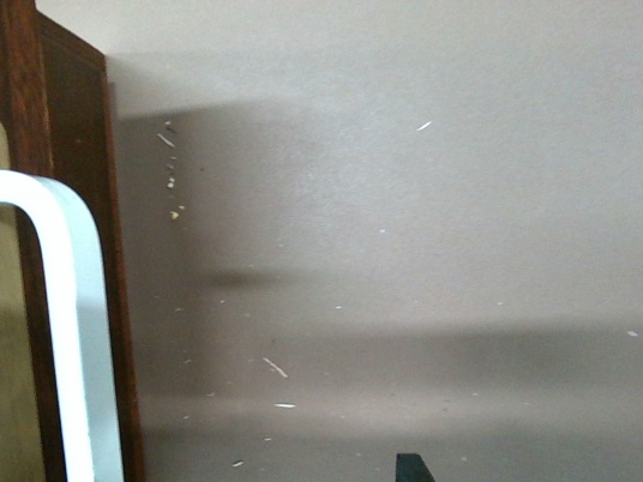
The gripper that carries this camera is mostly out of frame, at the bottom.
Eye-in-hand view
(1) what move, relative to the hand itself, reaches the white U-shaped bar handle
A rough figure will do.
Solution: left 4 centimeters / up 8 centimeters / back 5 centimeters
